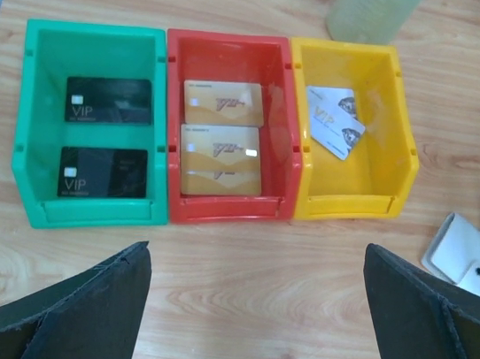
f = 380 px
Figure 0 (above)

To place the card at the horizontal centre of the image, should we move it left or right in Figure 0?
right

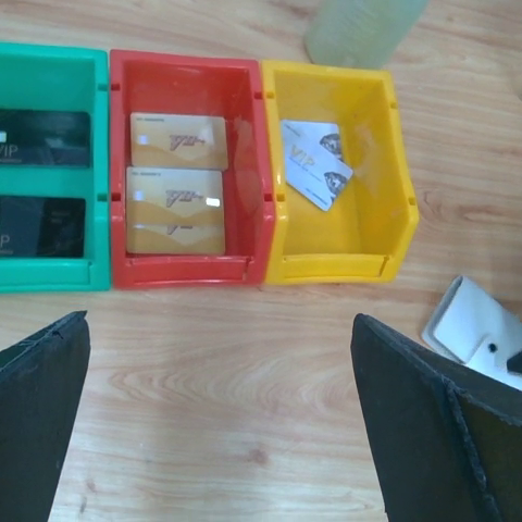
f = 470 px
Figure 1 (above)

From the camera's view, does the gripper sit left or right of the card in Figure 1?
right

